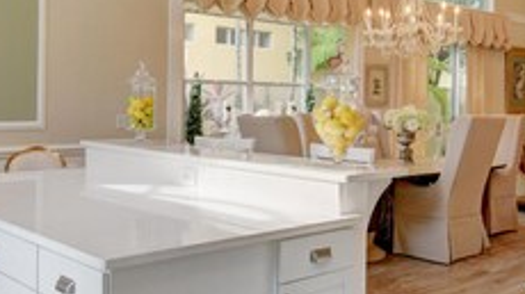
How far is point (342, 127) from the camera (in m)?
2.426
